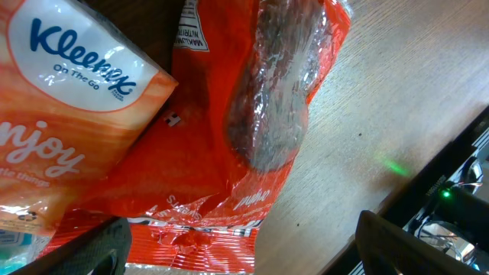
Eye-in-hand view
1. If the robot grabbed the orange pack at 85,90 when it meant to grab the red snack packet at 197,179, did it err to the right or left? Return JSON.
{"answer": "left"}
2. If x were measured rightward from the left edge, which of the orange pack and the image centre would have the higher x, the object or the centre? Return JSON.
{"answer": "the centre"}
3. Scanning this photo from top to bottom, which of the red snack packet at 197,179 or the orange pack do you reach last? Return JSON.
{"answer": "the red snack packet"}
